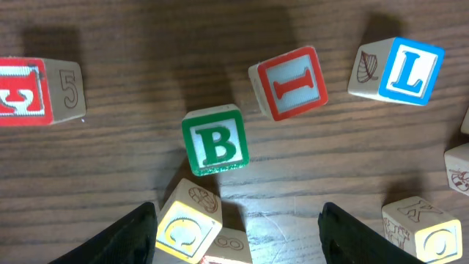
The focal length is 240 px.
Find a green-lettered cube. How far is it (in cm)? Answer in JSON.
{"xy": [214, 134], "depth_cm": 11.6}
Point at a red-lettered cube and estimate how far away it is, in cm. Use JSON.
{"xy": [41, 81], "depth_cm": 10.5}
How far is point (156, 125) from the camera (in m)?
0.143
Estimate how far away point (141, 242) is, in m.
0.084
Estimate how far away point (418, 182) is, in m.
0.168
